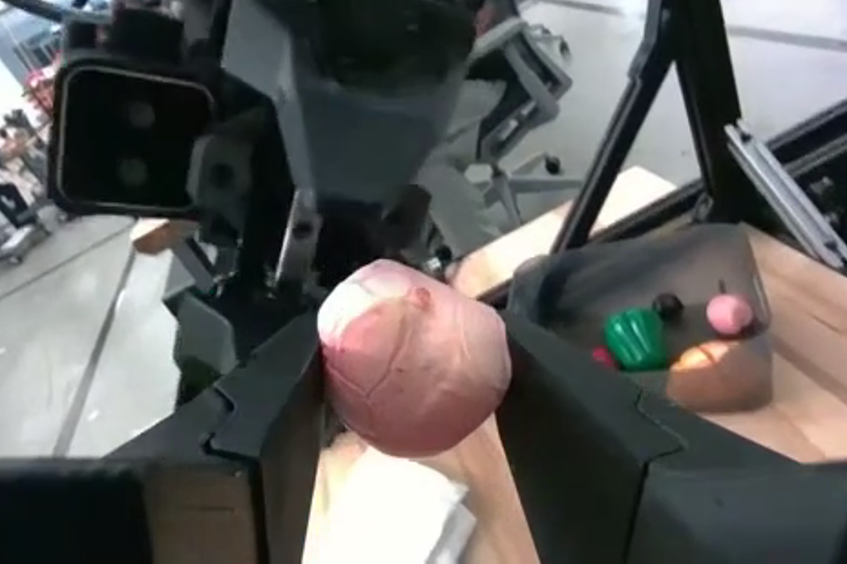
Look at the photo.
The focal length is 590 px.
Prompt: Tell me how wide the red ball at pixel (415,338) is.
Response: 3.1 cm

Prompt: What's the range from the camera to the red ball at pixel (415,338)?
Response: 9.0 cm

